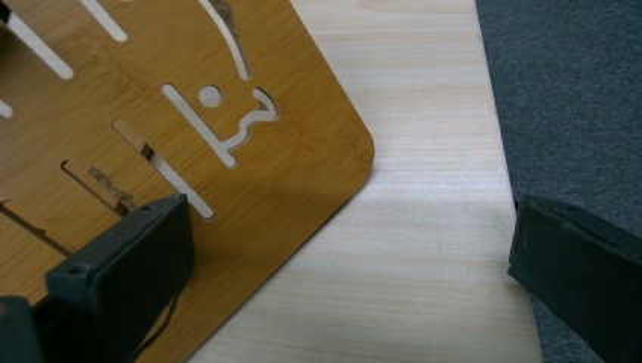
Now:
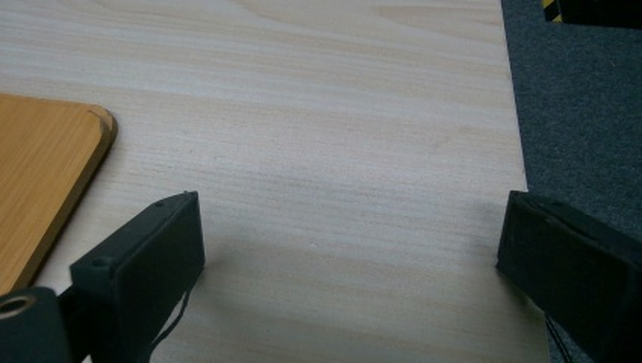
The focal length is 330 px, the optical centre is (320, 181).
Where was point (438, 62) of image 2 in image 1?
[415, 37]
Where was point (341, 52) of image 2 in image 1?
[330, 43]
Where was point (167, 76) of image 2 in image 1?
hidden
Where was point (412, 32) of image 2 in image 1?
[391, 16]
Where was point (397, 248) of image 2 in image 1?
[386, 189]
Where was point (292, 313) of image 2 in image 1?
[303, 248]
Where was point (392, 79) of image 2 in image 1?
[375, 57]
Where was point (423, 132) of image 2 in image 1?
[404, 95]
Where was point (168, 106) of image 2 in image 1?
hidden
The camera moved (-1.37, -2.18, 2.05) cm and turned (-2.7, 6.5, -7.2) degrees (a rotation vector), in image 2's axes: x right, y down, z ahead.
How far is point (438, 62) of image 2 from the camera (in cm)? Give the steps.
Same point in image 1: (415, 37)
Lens distortion: small
Without the rotation = (415, 37) rotated by (2.7, -6.5, 7.2) degrees = (395, 33)
Shift in x = 395 - 438 = -43 px
Pixels from centre = 395 - 320 = 75 px
Depth = (focal length · move right - pixels from centre · move ahead) / shift = (330 · (-1.37) - 75 · 2.05) / (-43) = (-452.1 - 153.75) / (-43) = -605.85 / (-43) = 14.1 cm
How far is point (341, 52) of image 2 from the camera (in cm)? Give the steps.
Same point in image 1: (330, 43)
Lens distortion: small
Without the rotation = (330, 43) rotated by (2.7, -6.5, 7.2) degrees = (311, 24)
Shift in x = 311 - 341 = -30 px
Pixels from centre = 311 - 320 = -9 px
Depth = (focal length · move right - pixels from centre · move ahead) / shift = (330 · (-1.37) - (-9) · 2.05) / (-30) = (-452.1 - (-18.45)) / (-30) = -433.65 / (-30) = 14.5 cm
